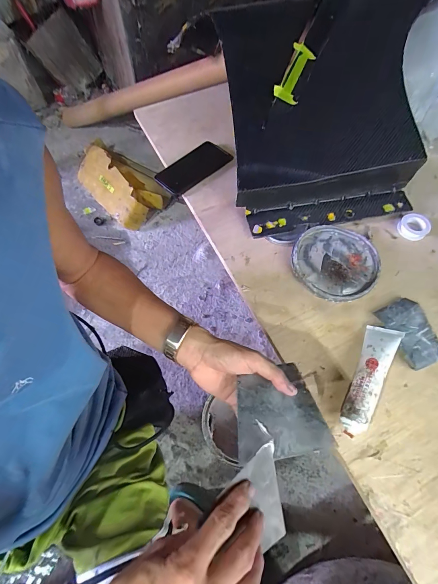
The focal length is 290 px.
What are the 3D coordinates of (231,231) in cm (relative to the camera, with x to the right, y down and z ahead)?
(2.4, -11.6, 56.7)

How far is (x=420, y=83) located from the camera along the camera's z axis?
65.5cm

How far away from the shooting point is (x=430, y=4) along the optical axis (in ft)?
2.13

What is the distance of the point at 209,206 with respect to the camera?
0.60 m

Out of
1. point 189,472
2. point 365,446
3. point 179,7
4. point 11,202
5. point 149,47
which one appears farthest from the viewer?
point 149,47

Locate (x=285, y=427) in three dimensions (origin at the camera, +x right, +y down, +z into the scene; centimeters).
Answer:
(7.4, 14.9, 32.4)

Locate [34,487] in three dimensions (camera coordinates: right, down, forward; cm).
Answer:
(-20.5, 21.8, 32.8)

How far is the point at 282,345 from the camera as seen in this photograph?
1.542 feet

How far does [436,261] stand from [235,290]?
1.793 ft

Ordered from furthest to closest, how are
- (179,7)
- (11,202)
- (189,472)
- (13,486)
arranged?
(179,7)
(189,472)
(13,486)
(11,202)

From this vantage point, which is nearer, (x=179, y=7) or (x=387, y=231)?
(x=387, y=231)

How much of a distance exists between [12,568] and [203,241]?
0.89m

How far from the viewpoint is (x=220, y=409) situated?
0.70 m

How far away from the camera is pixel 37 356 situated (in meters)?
0.25

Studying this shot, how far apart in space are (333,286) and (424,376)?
188 millimetres

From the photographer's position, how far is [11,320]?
8.74 inches

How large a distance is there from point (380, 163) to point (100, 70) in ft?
5.14

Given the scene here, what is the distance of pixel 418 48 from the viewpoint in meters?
0.61

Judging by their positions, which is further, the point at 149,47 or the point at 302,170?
the point at 149,47

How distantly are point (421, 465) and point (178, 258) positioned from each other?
841 millimetres

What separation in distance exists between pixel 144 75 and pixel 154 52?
89 mm

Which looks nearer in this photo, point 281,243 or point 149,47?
point 281,243

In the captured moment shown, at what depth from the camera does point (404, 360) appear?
449 mm
